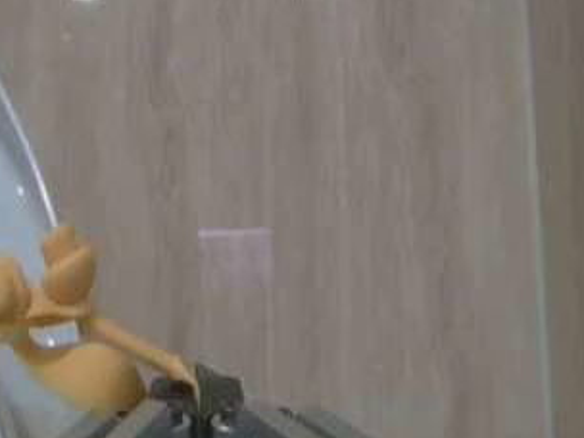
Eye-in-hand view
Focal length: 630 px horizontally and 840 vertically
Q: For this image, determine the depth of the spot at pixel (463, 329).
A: 0.511 m
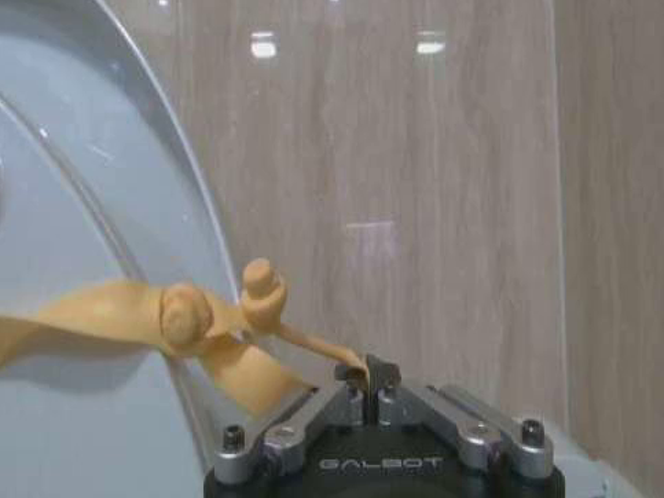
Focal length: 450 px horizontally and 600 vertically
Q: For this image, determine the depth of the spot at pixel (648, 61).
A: 0.382 m
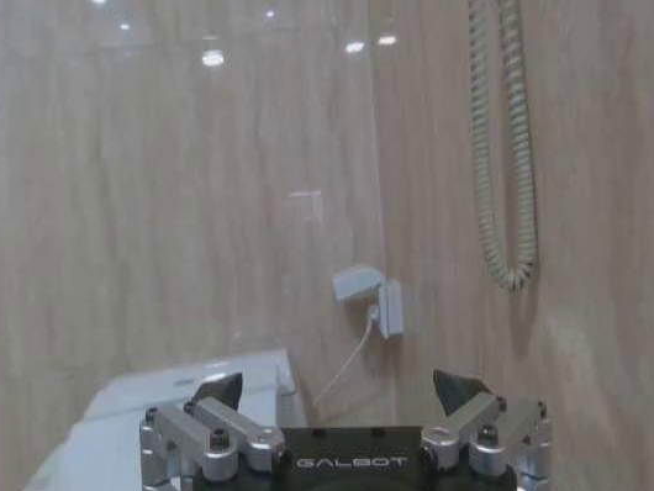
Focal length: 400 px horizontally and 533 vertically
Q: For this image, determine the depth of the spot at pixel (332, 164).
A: 0.913 m
